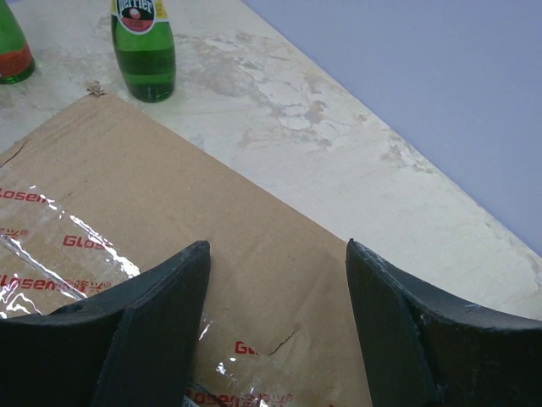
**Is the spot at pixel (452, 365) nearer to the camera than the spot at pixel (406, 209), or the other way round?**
The spot at pixel (452, 365) is closest.

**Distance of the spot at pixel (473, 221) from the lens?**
Depth: 0.431 m.

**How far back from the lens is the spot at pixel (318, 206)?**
0.400 m.

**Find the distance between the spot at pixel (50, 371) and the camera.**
Maybe 0.051 m.

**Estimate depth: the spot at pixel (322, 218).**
Estimated at 0.393 m.

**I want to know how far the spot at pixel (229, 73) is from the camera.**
Depth: 0.480 m.

